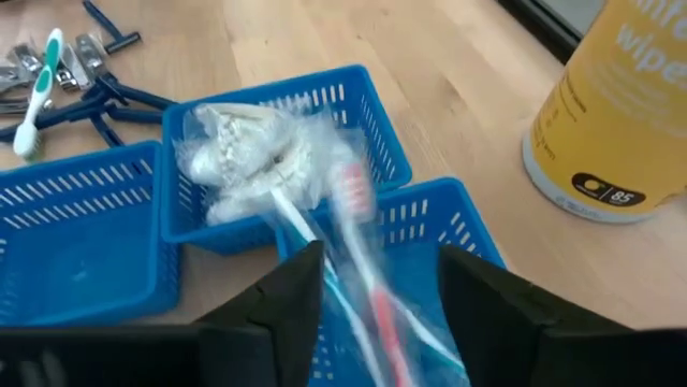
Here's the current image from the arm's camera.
**Question:** Should the TCP slide left or right to align with the small blue basket at (89, 263)? Reply in plain English.
**Answer:** Left, as far as I can tell.

**Question:** If we only count the gripper's forward direction, how far is the small blue basket at (89, 263) from the fingertips (centimeters)? Reply in plain English.
**Answer:** The small blue basket at (89, 263): 11.6 cm.

